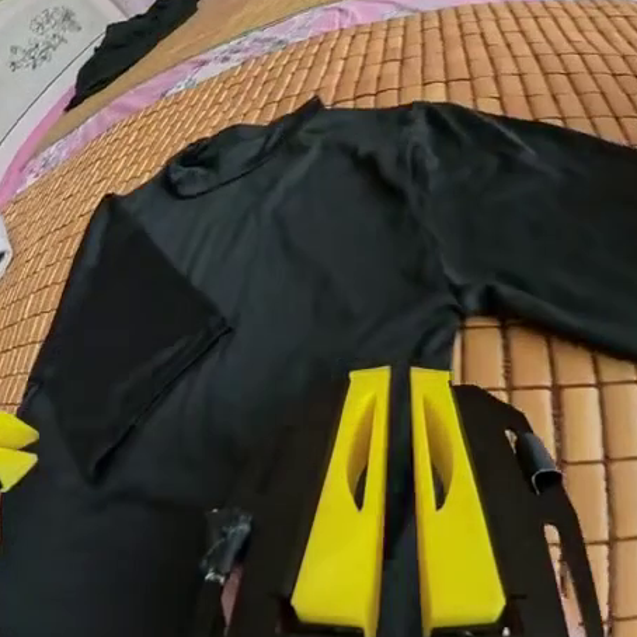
State how much farther from the camera the surface at (293, 77) is than the surface at (497, 526).
a. 997 millimetres
b. 619 millimetres
c. 384 millimetres
c
The surface at (627, 414) — depth?
a. 218 millimetres
b. 143 millimetres
b
distance the surface at (456, 219) and the surface at (497, 526)
a. 353 millimetres
b. 213 millimetres
c. 585 millimetres
b
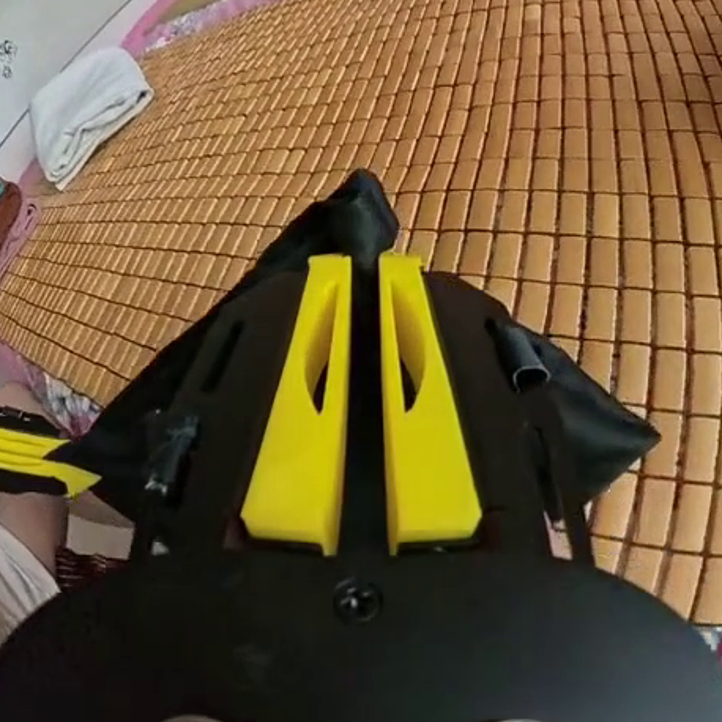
State how much farther from the camera the surface at (497, 3) is than the surface at (440, 188).
a. 66 millimetres
b. 218 millimetres
c. 120 millimetres
a
The surface at (167, 200) — depth?
a. 357 millimetres
b. 508 millimetres
c. 250 millimetres
b
distance the surface at (610, 78) and the surface at (464, 205)
a. 425 millimetres
b. 1871 millimetres
c. 891 millimetres
d. 202 millimetres
d
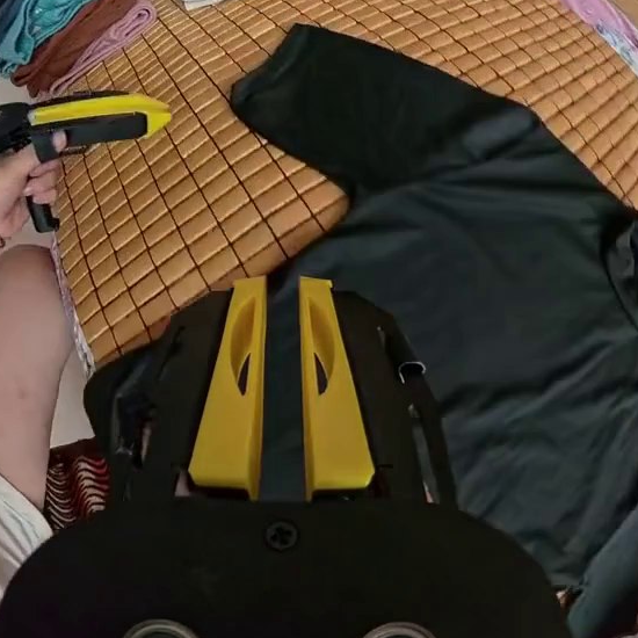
The surface at (369, 21) — depth?
a. 324 millimetres
b. 706 millimetres
a
distance the surface at (369, 21) and the surface at (361, 1)
a. 51 millimetres
b. 79 millimetres
a
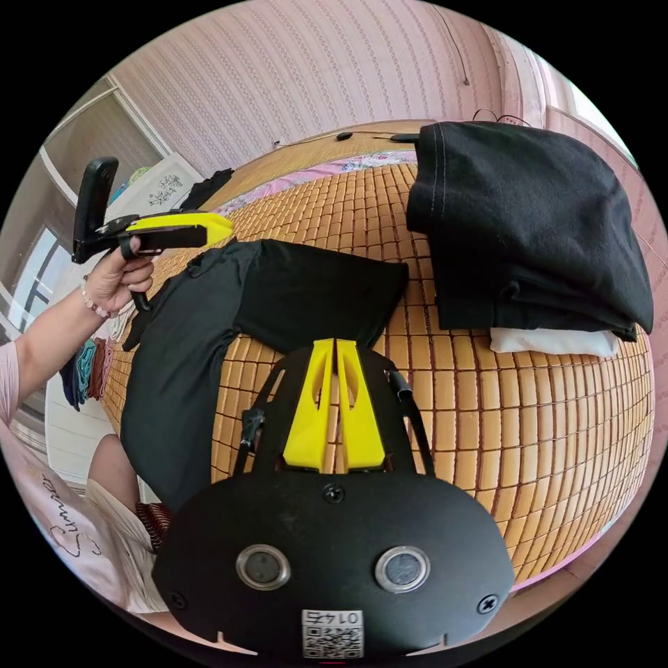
The surface at (394, 430) — depth?
a. 13 millimetres
b. 39 millimetres
c. 66 millimetres
d. 23 millimetres
c
distance the surface at (378, 362) and the surface at (337, 242)
a. 942 millimetres
b. 261 millimetres
c. 137 millimetres
d. 495 millimetres
b
